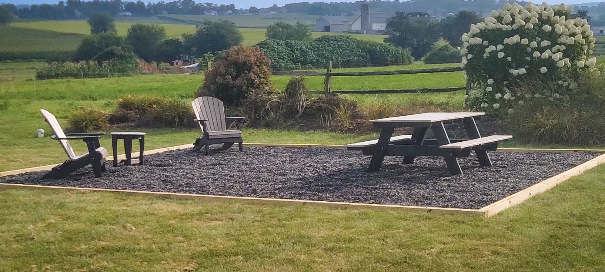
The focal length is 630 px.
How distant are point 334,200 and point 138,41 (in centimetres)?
3082

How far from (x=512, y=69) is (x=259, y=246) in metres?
8.64

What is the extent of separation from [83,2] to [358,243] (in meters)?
33.8

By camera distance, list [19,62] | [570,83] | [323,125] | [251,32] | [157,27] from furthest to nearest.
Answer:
[251,32] → [157,27] → [19,62] → [323,125] → [570,83]

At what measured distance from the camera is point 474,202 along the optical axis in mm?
5422

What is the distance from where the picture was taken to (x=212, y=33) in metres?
42.2

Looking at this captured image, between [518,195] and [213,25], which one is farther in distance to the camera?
[213,25]

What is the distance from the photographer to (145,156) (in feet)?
30.8

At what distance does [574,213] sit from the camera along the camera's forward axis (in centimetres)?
491

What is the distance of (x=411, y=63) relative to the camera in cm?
4044

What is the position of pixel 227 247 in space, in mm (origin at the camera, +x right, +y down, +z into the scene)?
(-512, 759, 4231)

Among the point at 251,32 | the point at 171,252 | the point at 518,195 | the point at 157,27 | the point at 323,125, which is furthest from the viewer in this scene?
the point at 251,32

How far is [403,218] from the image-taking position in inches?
194

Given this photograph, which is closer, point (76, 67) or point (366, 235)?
point (366, 235)

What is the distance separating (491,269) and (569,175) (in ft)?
11.3

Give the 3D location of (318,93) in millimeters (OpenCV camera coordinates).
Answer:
(394, -1061, 15785)

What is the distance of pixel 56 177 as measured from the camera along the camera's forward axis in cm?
732

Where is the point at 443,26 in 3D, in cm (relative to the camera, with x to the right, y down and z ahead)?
(982, -762, 4408)

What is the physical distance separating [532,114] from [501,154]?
7.31ft

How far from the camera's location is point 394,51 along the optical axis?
135ft

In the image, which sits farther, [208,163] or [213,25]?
[213,25]

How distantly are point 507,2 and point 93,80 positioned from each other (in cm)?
1909

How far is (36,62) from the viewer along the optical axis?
25.0 metres
